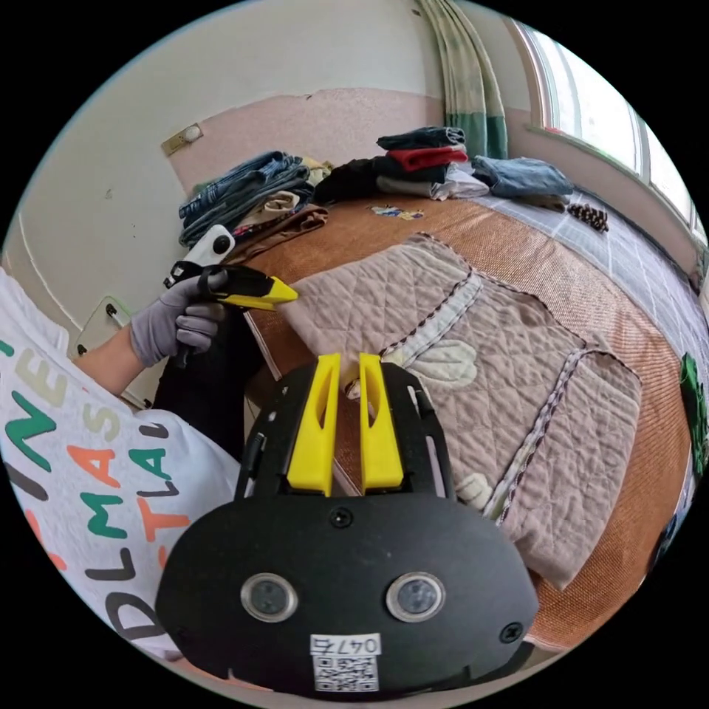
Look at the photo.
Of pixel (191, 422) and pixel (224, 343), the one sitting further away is pixel (224, 343).
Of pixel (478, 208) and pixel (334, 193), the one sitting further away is pixel (334, 193).
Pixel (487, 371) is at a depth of twenty centimetres.
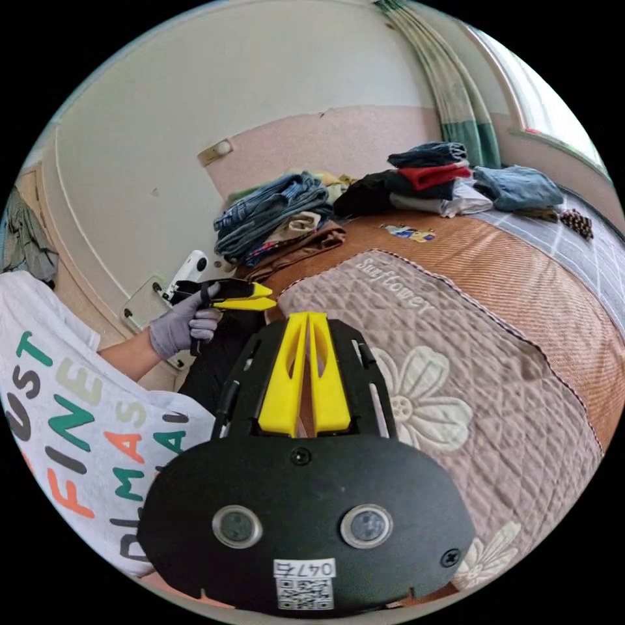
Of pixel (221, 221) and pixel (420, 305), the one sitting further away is pixel (221, 221).
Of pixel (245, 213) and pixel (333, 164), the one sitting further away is pixel (333, 164).
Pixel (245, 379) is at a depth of seven centimetres.
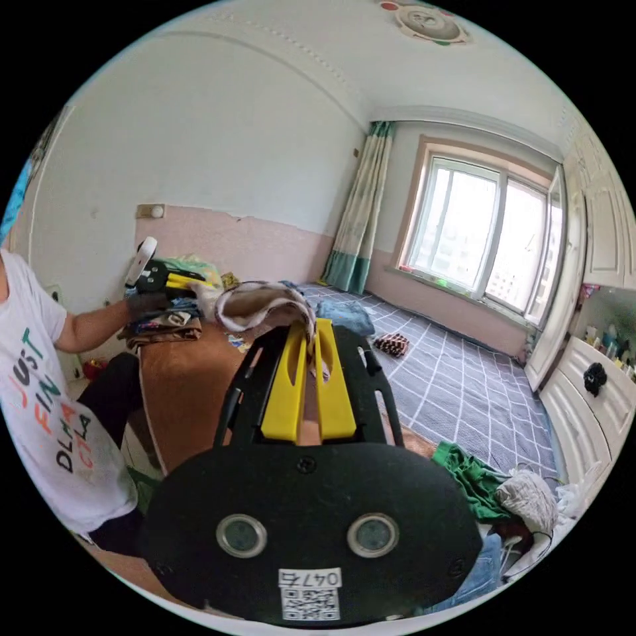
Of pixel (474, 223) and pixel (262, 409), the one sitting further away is pixel (474, 223).
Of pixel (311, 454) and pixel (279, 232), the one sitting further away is pixel (279, 232).
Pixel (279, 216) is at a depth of one hundred fifty-five centimetres.
